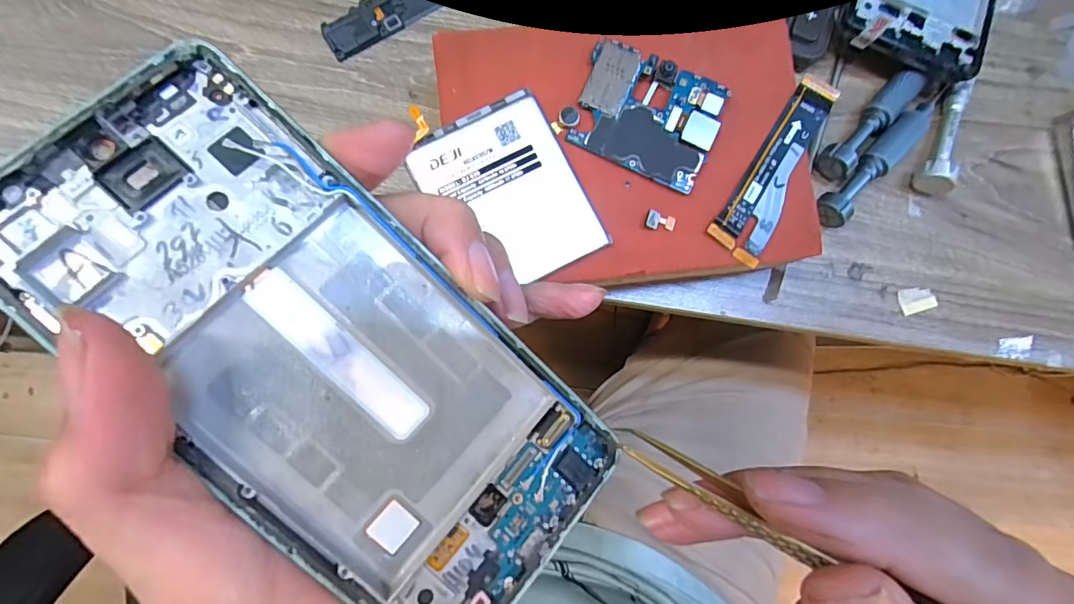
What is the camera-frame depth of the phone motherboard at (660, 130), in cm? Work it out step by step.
Opposite edges: (583, 85), (713, 145)
Physical size across the view ≈ 6.1 cm
Apparent size = √((713 - 583)² + (145 - 85)²) = 143 px
Focal length ≈ 490 px
Distance = focal length · physical size / apparent size = 490 · 6.1 / 143 = 20.9 cm
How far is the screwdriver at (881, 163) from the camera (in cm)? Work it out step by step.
Opposite edges: (934, 105), (820, 222)
Physical size across the view ≈ 8.5 cm
Apparent size = √((934 - 820)² + (222 - 105)²) = 163 px
Distance = focal length · physical size / apparent size = 490 · 8.5 / 163 = 25.6 cm
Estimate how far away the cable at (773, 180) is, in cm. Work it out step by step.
Opposite edges: (819, 82), (731, 254)
Physical size across the view ≈ 8.6 cm
Apparent size = √((819 - 731)² + (254 - 82)²) = 193 px
Distance = focal length · physical size / apparent size = 490 · 8.6 / 193 = 21.8 cm
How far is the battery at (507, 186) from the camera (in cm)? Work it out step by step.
Opposite edges: (460, 118), (544, 278)
Physical size across the view ≈ 7.5 cm
Apparent size = √((544 - 460)² + (278 - 118)²) = 181 px
Distance = focal length · physical size / apparent size = 490 · 7.5 / 181 = 20.3 cm
